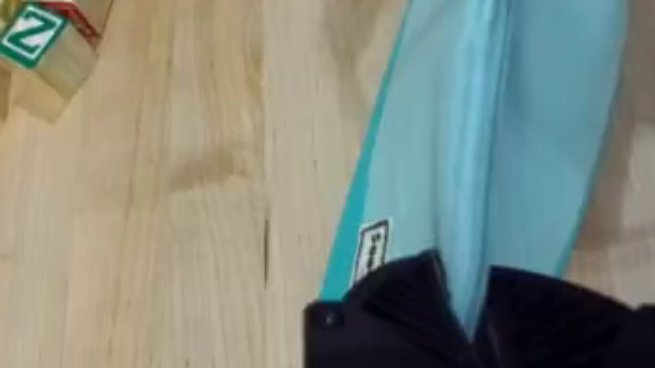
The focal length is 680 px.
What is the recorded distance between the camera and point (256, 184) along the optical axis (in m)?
0.305

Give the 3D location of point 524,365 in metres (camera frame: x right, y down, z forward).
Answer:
(0.036, 0.033, 0.124)

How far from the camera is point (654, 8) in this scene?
1.010 feet

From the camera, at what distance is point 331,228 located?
0.291 m

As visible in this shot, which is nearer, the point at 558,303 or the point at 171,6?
the point at 558,303

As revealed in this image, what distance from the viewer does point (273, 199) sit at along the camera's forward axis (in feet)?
0.985

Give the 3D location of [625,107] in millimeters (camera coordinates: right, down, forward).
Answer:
(123, -31, 292)

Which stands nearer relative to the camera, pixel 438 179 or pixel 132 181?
pixel 438 179

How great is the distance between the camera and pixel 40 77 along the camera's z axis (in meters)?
0.320

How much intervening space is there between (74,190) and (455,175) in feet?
0.707

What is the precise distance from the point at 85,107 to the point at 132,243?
0.258 feet

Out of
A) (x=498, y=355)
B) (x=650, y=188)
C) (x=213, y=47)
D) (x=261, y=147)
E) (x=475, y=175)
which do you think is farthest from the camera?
(x=213, y=47)

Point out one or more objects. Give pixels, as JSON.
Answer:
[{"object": "fabric", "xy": [494, 96]}]

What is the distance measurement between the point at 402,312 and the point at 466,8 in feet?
0.268

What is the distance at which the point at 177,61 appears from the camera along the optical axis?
0.338 meters

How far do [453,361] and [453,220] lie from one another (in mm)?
46

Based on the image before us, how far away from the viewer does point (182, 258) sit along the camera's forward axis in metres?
0.297

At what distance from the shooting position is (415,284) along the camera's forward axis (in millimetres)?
145
